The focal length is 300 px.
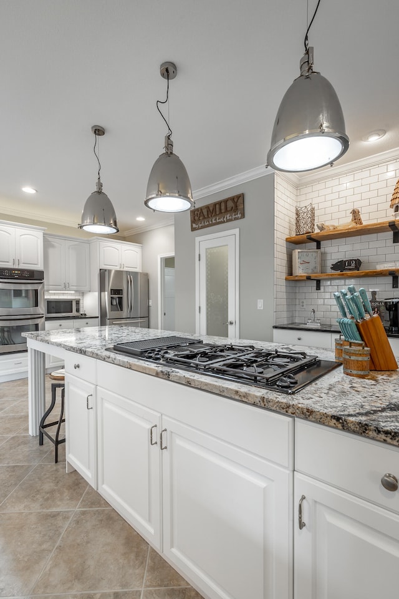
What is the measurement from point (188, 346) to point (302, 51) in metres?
1.98

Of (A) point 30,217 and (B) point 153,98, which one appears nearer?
(B) point 153,98

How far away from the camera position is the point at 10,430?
9.27ft

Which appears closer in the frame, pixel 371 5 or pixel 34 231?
pixel 371 5

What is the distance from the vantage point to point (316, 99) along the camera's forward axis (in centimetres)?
114

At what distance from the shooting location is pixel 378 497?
727 mm

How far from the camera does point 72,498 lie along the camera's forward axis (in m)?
1.89

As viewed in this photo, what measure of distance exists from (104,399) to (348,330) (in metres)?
1.28

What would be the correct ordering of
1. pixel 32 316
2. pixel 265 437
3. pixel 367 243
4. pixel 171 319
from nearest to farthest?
pixel 265 437, pixel 367 243, pixel 32 316, pixel 171 319

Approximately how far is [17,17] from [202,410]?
2270mm

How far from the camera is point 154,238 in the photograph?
233 inches

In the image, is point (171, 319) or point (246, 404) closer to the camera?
point (246, 404)

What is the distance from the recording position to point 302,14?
1634 mm

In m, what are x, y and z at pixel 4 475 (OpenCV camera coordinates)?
(-1.39, 1.25, 2.13)

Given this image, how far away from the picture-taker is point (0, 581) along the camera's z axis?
1330mm

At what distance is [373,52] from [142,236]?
193 inches

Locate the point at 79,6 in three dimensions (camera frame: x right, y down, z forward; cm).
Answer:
(-64, -156, 159)

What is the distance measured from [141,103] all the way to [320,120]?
1759 millimetres

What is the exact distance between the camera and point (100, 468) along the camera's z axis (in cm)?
170

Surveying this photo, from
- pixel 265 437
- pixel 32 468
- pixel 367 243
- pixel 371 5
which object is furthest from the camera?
pixel 367 243

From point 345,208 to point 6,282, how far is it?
15.4ft

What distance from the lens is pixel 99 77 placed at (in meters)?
2.08

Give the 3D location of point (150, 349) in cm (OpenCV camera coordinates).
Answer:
(-27, 27, 163)
